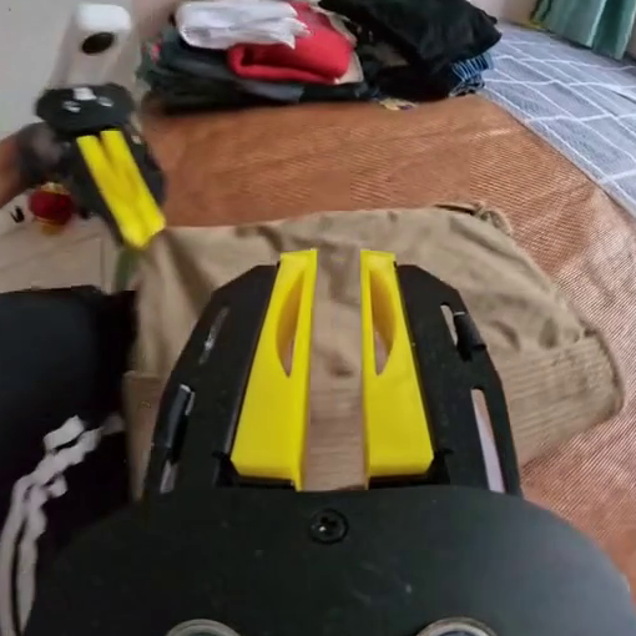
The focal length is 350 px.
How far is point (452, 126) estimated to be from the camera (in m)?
0.65

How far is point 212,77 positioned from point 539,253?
672 mm

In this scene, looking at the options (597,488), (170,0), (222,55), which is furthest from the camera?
(170,0)

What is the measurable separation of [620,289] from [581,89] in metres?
1.02

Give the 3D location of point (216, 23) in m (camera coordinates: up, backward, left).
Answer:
(0.526, -0.486, 0.205)

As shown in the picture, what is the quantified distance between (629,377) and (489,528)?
0.48 metres

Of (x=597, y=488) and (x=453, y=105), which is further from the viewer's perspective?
(x=453, y=105)

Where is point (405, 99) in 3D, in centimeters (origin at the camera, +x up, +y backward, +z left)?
(51.6, -71.0, -20.4)

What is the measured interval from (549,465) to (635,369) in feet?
0.66

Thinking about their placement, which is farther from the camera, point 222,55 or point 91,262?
point 91,262

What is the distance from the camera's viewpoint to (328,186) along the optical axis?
52.8 cm

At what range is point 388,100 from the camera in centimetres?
69.9

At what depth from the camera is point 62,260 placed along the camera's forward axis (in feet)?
4.53

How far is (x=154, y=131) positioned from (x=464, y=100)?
0.74 m

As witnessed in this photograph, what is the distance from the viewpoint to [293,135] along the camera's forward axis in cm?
60.8

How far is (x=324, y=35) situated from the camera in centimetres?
58.6

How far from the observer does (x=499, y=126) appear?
2.144 feet

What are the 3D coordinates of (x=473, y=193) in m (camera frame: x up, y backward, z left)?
(0.205, -0.528, -0.262)

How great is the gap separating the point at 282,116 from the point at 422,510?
0.74m

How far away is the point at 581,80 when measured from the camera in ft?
2.99

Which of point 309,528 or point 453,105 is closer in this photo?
point 309,528

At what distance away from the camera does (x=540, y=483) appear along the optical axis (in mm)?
300

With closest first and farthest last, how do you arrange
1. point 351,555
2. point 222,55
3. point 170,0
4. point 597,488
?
point 351,555
point 597,488
point 222,55
point 170,0
